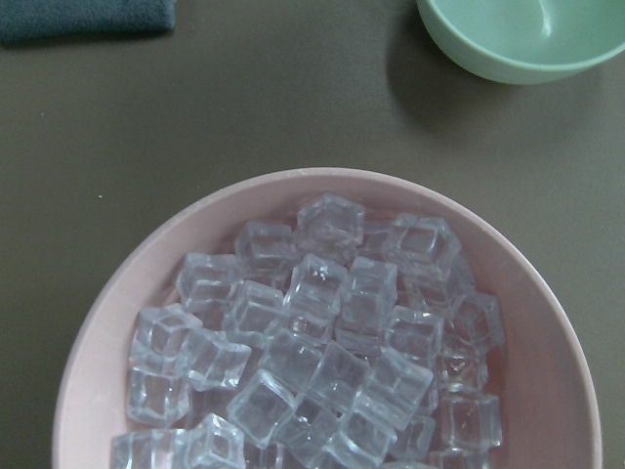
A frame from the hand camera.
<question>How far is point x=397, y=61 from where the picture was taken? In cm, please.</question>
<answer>29.2 cm</answer>
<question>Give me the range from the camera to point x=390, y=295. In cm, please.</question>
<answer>21.0 cm</answer>
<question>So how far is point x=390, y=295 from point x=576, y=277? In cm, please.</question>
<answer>13.7 cm</answer>
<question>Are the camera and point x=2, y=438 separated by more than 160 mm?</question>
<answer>yes</answer>
